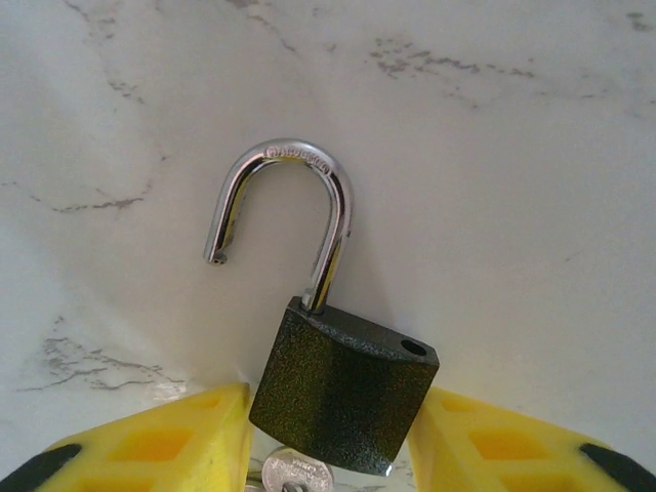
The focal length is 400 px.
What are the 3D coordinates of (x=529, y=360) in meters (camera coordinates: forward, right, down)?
(0.090, 0.045, 0.025)

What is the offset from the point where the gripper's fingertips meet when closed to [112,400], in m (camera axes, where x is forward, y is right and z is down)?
(0.001, -0.051, 0.000)

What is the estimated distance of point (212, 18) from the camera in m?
0.074

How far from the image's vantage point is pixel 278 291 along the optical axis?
87 millimetres

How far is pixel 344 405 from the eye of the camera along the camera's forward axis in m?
0.081

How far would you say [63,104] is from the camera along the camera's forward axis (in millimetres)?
78

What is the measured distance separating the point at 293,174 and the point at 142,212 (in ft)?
0.106

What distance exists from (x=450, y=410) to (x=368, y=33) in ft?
0.237

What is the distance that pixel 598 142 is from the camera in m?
0.078

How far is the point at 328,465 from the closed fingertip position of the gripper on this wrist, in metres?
0.016

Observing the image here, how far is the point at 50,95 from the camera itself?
0.255ft

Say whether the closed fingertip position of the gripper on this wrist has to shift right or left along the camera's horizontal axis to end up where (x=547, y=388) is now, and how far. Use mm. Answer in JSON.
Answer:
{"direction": "right", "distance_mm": 50}

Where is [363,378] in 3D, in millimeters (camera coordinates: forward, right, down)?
(79, 7, 25)

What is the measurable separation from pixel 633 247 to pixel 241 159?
0.271 ft

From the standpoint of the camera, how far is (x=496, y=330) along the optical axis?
88mm

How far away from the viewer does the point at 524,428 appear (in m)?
0.069

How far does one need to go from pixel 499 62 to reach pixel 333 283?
0.176 feet

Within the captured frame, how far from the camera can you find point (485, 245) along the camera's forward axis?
3.29 inches

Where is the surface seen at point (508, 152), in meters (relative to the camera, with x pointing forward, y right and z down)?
(0.079, 0.036, -0.019)

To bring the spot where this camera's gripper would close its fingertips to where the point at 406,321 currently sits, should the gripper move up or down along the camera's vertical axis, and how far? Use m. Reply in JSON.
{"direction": "up", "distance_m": 0.020}

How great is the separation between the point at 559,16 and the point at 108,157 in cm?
9.0

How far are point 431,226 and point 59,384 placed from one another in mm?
92
